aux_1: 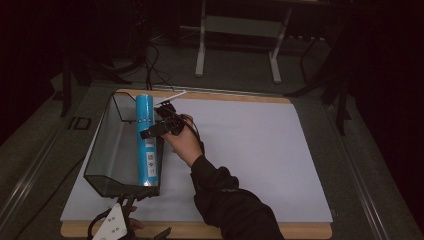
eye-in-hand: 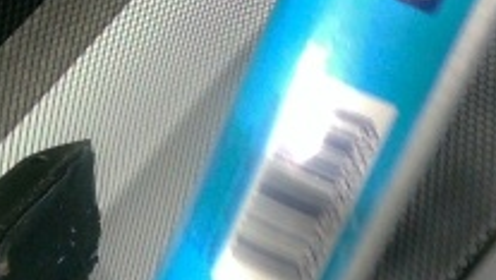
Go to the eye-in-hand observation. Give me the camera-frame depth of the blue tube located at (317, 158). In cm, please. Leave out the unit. 12.9
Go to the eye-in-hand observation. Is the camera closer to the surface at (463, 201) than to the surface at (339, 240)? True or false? false
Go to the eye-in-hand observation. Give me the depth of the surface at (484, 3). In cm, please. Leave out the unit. 12.8
